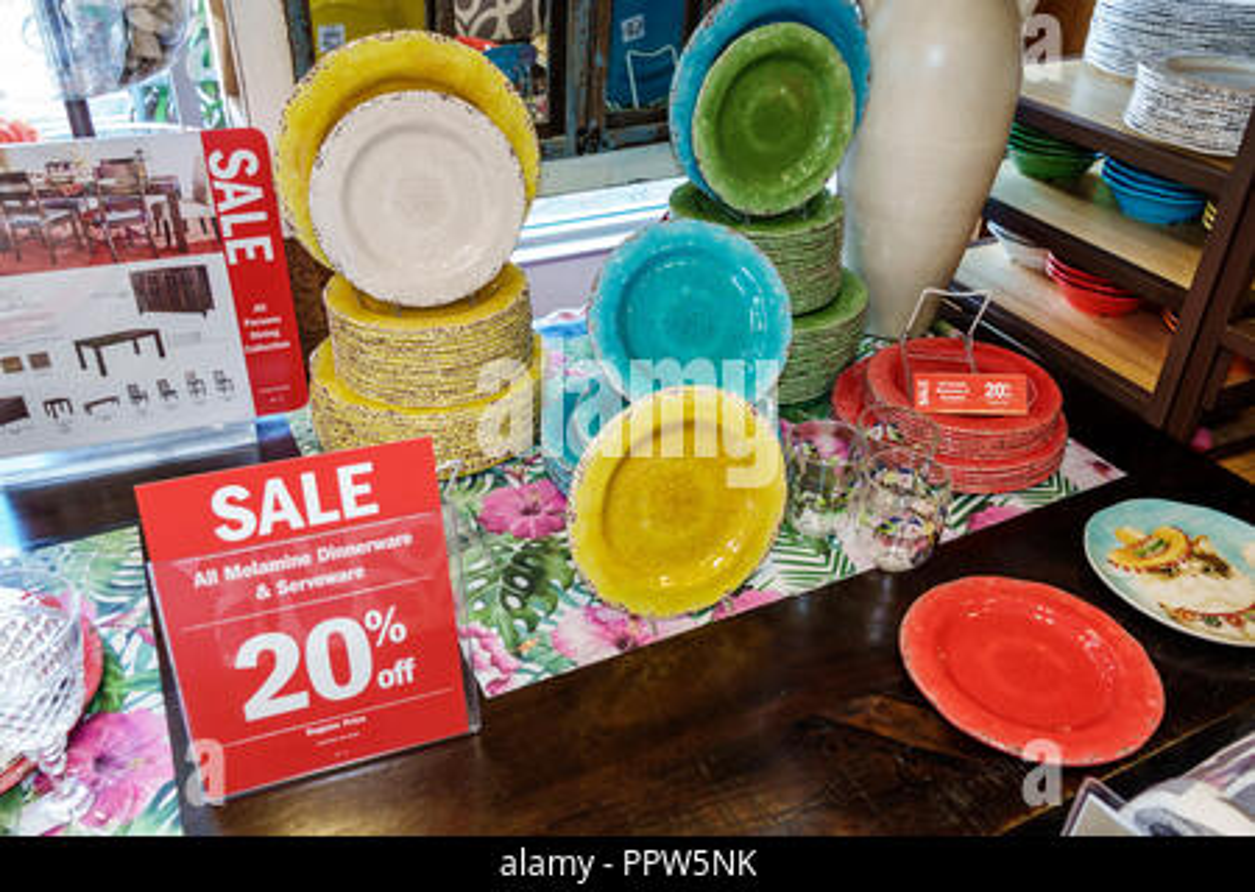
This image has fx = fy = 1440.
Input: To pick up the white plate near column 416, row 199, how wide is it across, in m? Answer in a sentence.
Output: It's about 0.23 metres across.
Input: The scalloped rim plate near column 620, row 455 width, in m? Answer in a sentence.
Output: I'd say 0.23 metres.
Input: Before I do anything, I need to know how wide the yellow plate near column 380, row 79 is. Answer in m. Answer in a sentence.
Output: I'd say 0.24 metres.
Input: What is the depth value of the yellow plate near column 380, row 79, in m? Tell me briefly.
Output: 1.47 metres from the camera.
